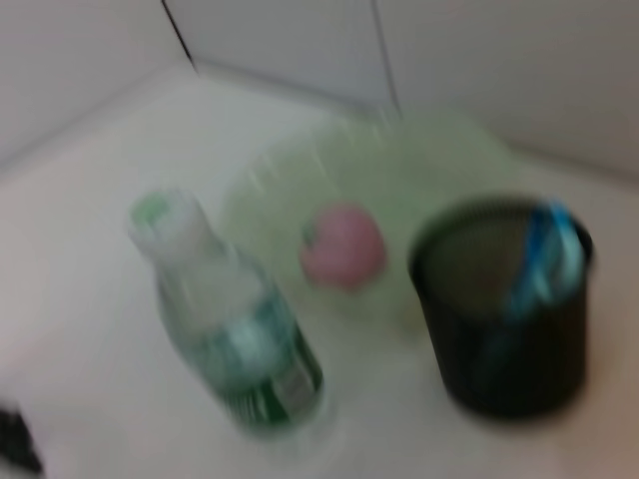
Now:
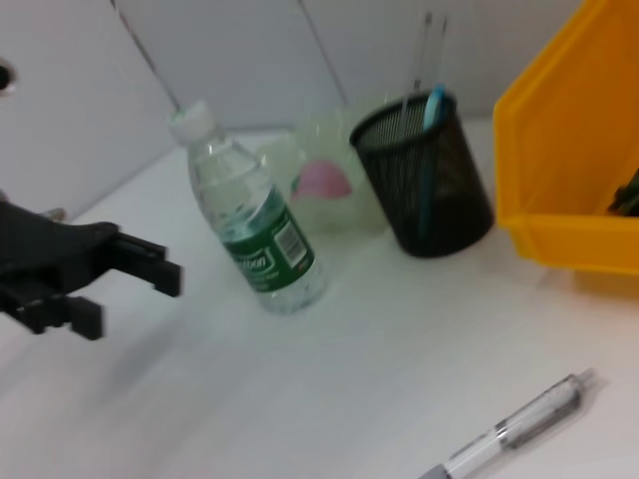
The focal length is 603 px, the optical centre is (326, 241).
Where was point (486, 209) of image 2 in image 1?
[583, 367]
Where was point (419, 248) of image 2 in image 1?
[472, 400]
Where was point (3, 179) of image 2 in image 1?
out of view
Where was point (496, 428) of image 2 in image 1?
out of view
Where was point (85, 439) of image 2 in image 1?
out of view
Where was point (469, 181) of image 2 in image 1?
[575, 342]
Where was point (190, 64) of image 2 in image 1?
out of view
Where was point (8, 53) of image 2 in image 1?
out of view
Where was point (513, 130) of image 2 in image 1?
out of view
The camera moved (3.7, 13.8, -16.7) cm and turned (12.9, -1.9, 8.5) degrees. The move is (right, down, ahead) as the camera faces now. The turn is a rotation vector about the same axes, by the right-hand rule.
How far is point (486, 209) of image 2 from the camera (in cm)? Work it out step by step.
In image 1: (583, 367)
Lens distortion: small
With the camera's turn undone = (583, 367) rotated by (-12.9, 1.9, -8.5) degrees = (654, 475)
Shift in y = 475 - 209 = 266 px
Pixels from centre = 475 - 241 = 234 px
Depth = (focal length * move down - pixels from centre * move ahead) / shift = (603 * 13.8 - 234 * (-16.7)) / 266 = (8321.4 - (-3907.8)) / 266 = 12229.2 / 266 = 46.0 cm
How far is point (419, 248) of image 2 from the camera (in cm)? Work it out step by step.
In image 1: (472, 400)
Lens distortion: small
With the camera's turn undone = (472, 400) rotated by (-12.9, 1.9, -8.5) degrees = (542, 531)
Shift in y = 531 - 248 = 283 px
Pixels from centre = 531 - 241 = 290 px
Depth = (focal length * move down - pixels from centre * move ahead) / shift = (603 * 13.8 - 290 * (-16.7)) / 283 = (8321.4 - (-4843)) / 283 = 13164.4 / 283 = 46.5 cm
